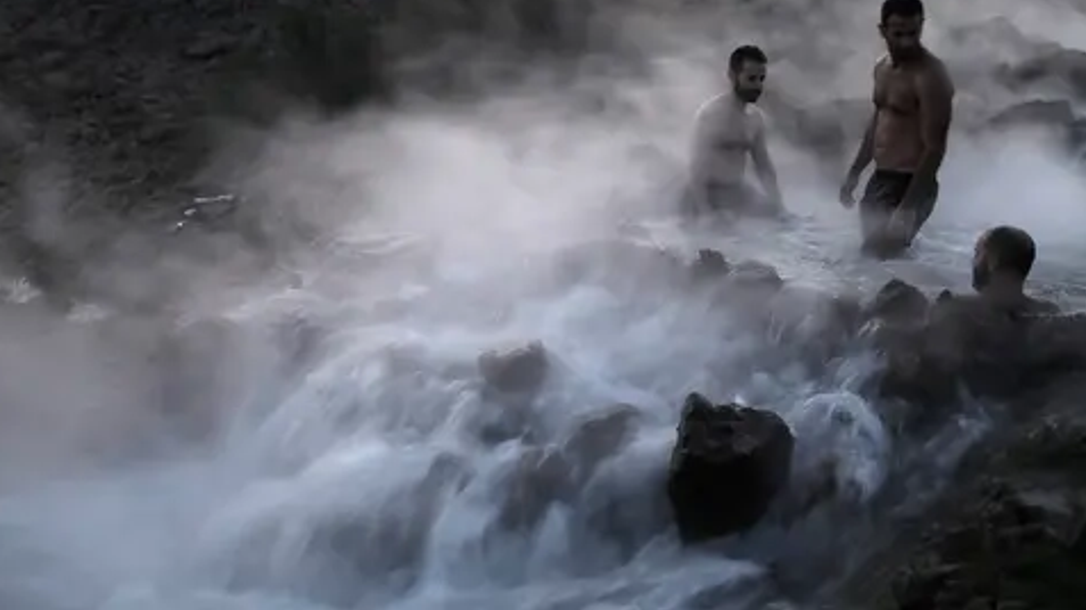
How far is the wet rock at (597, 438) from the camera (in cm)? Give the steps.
Edges: (571, 462), (634, 406)
True span ≈ 32.1 cm
Span in pixels = √((634 - 571)² + (462 - 406)²) = 84 px
Focal length ≈ 1220 px
Depth = focal length · true span / span in pixels = 1220 · 32.1 / 84 = 466.2 cm
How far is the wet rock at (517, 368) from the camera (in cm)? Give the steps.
Edges: (478, 366), (549, 366)
True span ≈ 30.5 cm
Span in pixels = 549 - 478 = 71 px
Depth = focal length · true span / span in pixels = 1220 · 30.5 / 71 = 524.1 cm
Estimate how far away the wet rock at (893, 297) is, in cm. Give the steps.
Edges: (876, 292), (924, 316)
True span ≈ 21.5 cm
Span in pixels = √((924 - 876)² + (316 - 292)²) = 54 px
Depth = focal length · true span / span in pixels = 1220 · 21.5 / 54 = 485.7 cm
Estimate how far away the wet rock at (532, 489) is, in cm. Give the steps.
Edges: (497, 524), (573, 464)
True span ≈ 36.2 cm
Span in pixels = √((573 - 497)² + (524 - 464)²) = 97 px
Depth = focal length · true span / span in pixels = 1220 · 36.2 / 97 = 455.3 cm
